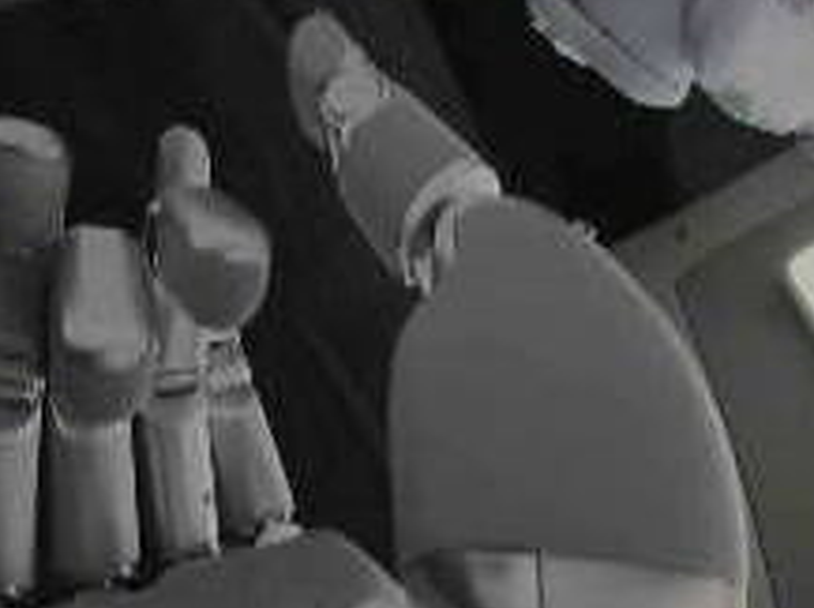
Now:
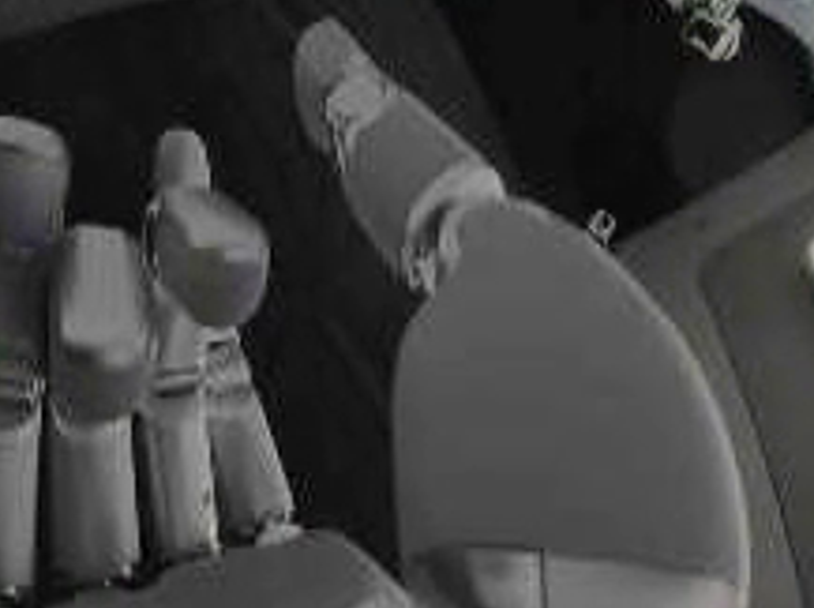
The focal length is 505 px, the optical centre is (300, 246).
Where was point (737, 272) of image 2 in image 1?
[718, 283]
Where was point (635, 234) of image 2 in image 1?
[622, 240]
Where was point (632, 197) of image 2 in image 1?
[620, 200]
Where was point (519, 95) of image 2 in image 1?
[504, 101]
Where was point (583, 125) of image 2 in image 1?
[567, 133]
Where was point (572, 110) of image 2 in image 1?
[556, 118]
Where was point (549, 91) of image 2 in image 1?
[534, 98]
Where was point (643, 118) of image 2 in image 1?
[627, 127]
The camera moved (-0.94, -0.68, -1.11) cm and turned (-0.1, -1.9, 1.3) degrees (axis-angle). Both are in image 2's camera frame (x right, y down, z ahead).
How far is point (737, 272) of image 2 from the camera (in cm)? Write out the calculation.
Same point in image 1: (718, 283)
Lens distortion: too large to triangulate
Depth by eye ≈ 177.2 cm
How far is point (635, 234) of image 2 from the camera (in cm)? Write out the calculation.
Same point in image 1: (622, 240)
Lens distortion: too large to triangulate
Depth by eye ≈ 234.6 cm
